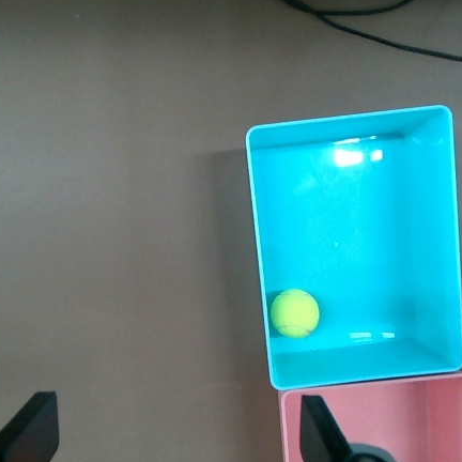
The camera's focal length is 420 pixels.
Prompt: Tell me whether the yellow-green tennis ball near (x=294, y=313) is left or right of the end effector.
Response: right

Prompt: how much further does the gripper need to advance to be level with the yellow-green tennis ball near (x=294, y=313)
Answer in m. Round it.
Response: 0.37

